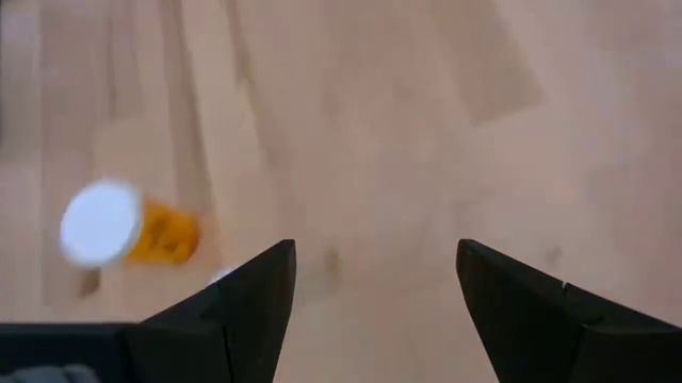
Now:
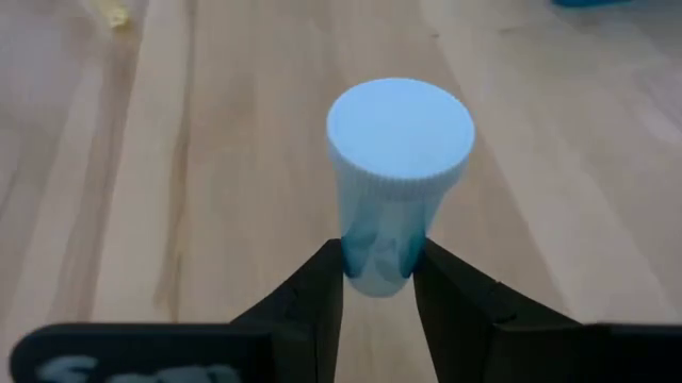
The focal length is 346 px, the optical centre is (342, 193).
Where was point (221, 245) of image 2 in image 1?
[274, 43]
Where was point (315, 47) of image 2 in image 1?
out of view
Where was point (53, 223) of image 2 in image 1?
[152, 51]
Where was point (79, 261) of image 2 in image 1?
[179, 70]
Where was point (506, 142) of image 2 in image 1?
out of view
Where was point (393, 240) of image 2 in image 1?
moved
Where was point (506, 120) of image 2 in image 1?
out of view
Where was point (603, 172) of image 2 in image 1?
out of view
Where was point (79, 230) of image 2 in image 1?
[172, 52]
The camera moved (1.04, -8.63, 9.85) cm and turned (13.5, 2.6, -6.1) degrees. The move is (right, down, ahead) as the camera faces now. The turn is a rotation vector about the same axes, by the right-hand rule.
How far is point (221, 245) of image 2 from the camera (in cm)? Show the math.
In image 1: (274, 43)
Lens distortion: small
With the camera's turn undone = (274, 43) rotated by (-13.5, -2.6, 6.1) degrees = (274, 125)
Parallax in y = 125 − 245 = -120 px
Pixels from centre = 125 − 193 = -68 px
Depth = (focal length × move down − pixels from centre × move ahead) ÷ parallax = (346 × (-8.63) − (-68) × 9.85) ÷ (-120) = (-2985.98 − (-669.8)) ÷ (-120) = -2316.18 ÷ (-120) = 19.3 cm
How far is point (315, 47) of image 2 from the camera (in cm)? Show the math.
In image 1: out of view, so can't triangulate
Estimated depth ≈ 26.7 cm
